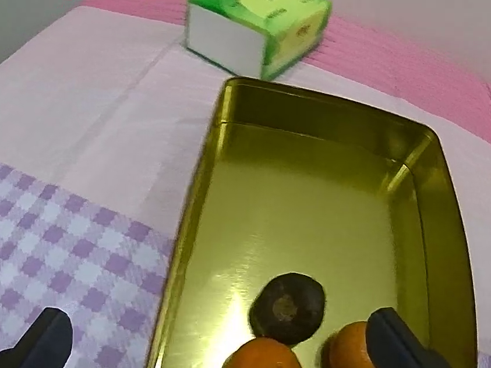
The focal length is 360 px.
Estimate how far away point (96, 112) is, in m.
0.287
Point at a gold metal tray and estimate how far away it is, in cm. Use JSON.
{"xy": [332, 189], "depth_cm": 26.2}
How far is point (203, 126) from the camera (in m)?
0.286
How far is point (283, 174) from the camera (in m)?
0.265
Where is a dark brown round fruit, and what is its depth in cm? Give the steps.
Position in the image: (287, 310)
Opposite edges: (256, 297), (322, 318)
Apparent size = √((322 − 256)² + (318 − 297)²) = 69 px
Actual size ≈ 3.8 cm
Distance from the camera = focal length × actual size / apparent size = 360 × 3.8 / 69 = 19.8 cm
